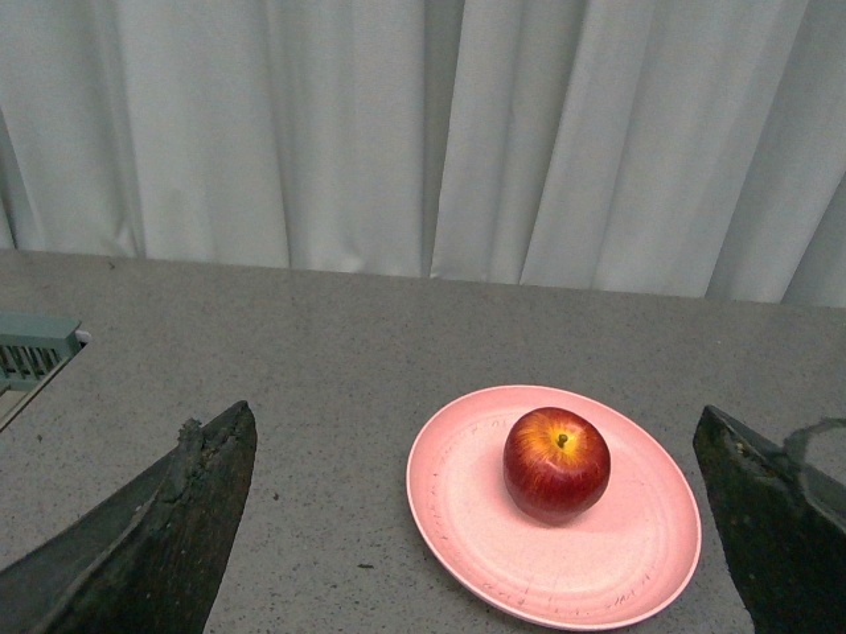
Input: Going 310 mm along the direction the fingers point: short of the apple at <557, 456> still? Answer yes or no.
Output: No.
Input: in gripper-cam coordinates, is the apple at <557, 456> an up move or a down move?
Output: Move down in the image.
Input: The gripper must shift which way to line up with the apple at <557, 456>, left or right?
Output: I'm going with right.
